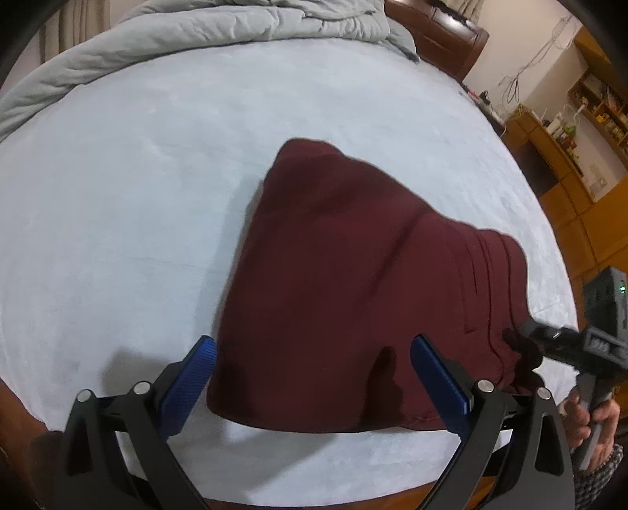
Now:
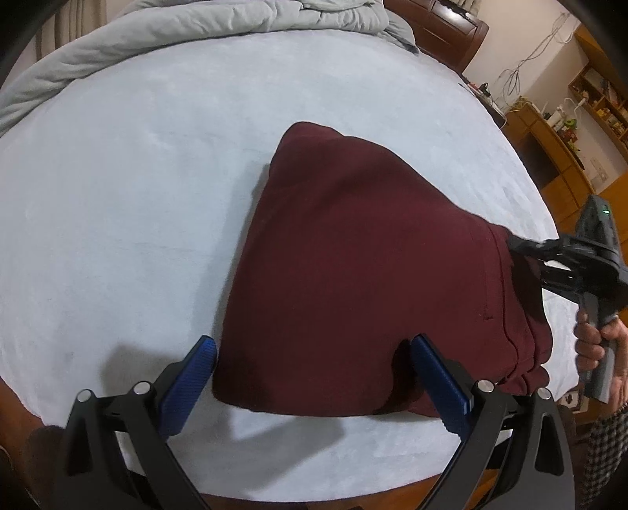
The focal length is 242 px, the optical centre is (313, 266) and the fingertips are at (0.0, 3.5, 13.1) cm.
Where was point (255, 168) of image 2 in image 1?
[253, 183]
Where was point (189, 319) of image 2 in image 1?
[187, 331]
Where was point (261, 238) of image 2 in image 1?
[258, 255]
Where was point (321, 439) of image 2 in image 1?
[317, 446]
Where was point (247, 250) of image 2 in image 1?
[242, 265]
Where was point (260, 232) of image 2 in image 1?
[254, 247]
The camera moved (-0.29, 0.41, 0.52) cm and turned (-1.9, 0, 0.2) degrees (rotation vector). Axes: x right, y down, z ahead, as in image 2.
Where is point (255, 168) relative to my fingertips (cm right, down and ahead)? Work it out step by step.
In image 1: (253, 183)
Lens distortion: small
Corrected for the turn = (253, 183) rotated by (1.9, 0, -0.2) degrees = (252, 174)
Disparity in y = 174 - 168 = 6 px, too small to triangulate
Depth by eye: about 21.0 cm
Right of the camera: about -5.4 cm
Down from the camera: about -9.2 cm
From the fingertips = (right, down, depth) - fingertips = (-5.4, -9.2, 21.0) - (0.0, 3.5, 13.1) = (-5.4, -12.7, 7.9) cm
If I closed now, would that point be between the fingertips? no
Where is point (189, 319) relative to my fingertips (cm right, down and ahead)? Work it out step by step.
In image 1: (187, 331)
Lens distortion: too large to triangulate
Depth by eye: about 14.4 cm
Right of the camera: about -8.3 cm
Down from the camera: about 3.5 cm
From the fingertips = (right, down, depth) - fingertips = (-8.3, 3.5, 14.4) - (0.0, 3.5, 13.1) = (-8.3, 0.0, 1.3) cm
If I closed now, would that point be between the fingertips? no
